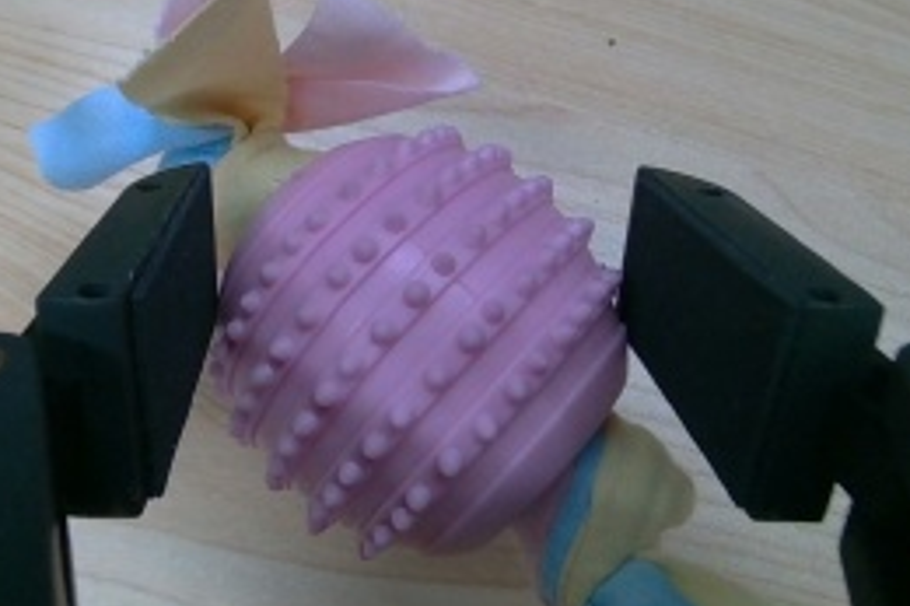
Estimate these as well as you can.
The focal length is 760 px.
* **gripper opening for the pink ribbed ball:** 1.9 inches
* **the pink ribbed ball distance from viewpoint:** 3.1 inches
